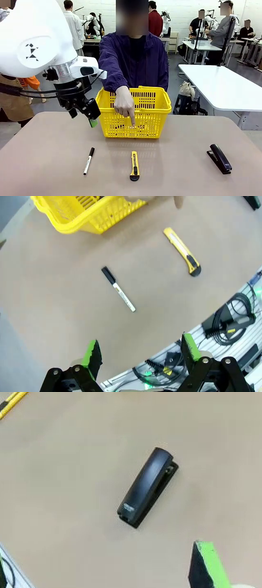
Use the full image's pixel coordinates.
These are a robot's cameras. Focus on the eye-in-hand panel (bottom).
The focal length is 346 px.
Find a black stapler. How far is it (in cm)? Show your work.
Pixel: (148, 486)
Opposite edges: (125, 521), (169, 453)
Span in pixels = sqrt((169 - 125)^2 + (521 - 453)^2) = 81 px
Actual span ≈ 11.6 cm
Distance from the camera = focal length * actual span / span in pixels = 346 * 11.6 / 81 = 49.6 cm
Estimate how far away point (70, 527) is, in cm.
52.9
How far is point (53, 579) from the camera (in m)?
0.492
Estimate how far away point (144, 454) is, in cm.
56.0
